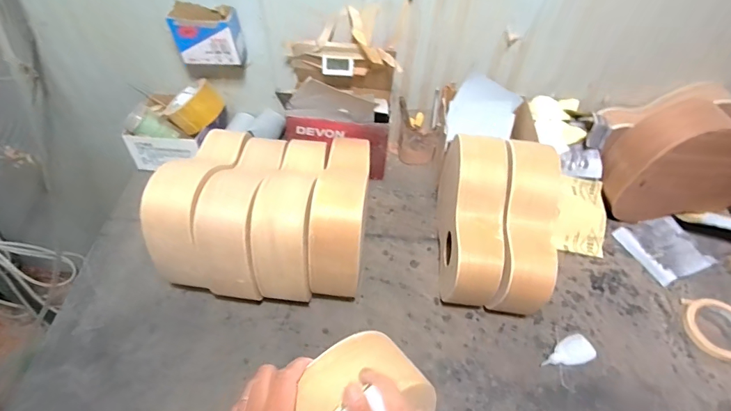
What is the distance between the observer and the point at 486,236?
1.955 ft

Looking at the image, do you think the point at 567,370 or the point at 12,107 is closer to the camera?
the point at 567,370

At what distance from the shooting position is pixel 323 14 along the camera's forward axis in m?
0.714

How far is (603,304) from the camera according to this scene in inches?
27.34

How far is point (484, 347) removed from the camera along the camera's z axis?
649 millimetres

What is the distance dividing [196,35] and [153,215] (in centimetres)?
33.8

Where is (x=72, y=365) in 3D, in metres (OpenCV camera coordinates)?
(-0.432, 0.235, 0.604)

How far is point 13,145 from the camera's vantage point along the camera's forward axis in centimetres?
83.2

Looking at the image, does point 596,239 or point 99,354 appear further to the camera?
point 596,239

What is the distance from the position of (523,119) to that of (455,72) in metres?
0.162

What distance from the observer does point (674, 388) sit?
0.617 m

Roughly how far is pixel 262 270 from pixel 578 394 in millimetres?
500

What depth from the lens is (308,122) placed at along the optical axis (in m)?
0.752

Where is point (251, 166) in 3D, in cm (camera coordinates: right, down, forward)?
(-18.4, -6.3, 66.2)

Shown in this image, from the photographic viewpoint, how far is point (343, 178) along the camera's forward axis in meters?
0.629

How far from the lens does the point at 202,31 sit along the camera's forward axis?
2.281ft

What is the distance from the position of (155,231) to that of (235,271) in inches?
4.67

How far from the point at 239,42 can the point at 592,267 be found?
29.59 inches

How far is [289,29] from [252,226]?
398mm

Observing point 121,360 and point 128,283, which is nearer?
point 121,360

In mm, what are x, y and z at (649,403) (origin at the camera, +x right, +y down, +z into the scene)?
(420, 292, 606)

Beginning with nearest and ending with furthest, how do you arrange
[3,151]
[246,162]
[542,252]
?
[542,252]
[246,162]
[3,151]

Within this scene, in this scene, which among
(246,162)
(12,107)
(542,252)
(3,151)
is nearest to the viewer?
(542,252)
